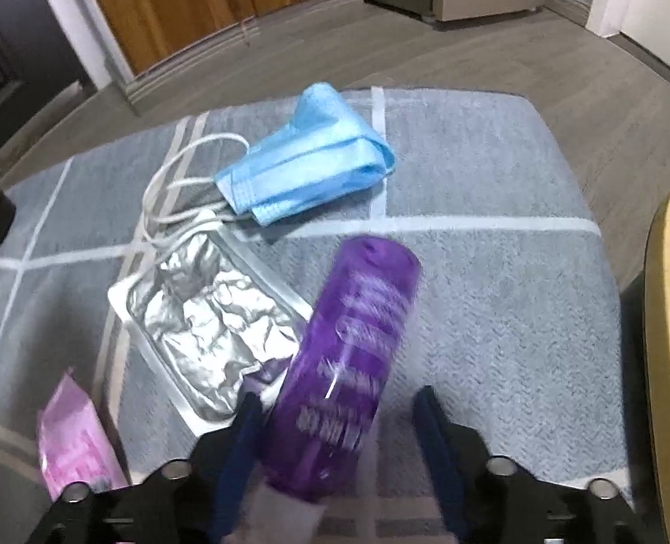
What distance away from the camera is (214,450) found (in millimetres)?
80

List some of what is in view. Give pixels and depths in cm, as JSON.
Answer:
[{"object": "pink wrapper", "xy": [73, 450], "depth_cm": 10.3}, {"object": "crumpled silver foil pouch", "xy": [208, 327], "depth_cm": 13.6}, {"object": "blue surgical mask", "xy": [308, 163], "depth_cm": 14.6}]

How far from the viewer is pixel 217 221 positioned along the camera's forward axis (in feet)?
0.568

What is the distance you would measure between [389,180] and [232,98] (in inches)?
22.93

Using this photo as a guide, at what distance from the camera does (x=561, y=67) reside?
627 mm

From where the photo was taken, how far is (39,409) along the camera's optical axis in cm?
13.7

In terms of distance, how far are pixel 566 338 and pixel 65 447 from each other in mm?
208

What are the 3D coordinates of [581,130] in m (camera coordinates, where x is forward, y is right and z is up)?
(0.513, 0.444, 0.273)

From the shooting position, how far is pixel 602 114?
540mm

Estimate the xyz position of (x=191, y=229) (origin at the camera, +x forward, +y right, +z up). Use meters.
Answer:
(0.172, -0.072, 0.022)

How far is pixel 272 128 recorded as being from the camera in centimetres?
20.3

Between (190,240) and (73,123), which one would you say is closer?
(190,240)

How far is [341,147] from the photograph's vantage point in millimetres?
145

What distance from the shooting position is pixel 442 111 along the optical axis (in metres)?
0.194

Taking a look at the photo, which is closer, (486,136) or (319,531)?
(319,531)

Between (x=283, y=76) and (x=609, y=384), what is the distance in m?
0.716

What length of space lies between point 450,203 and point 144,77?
0.748 meters

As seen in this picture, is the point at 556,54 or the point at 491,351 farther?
the point at 556,54
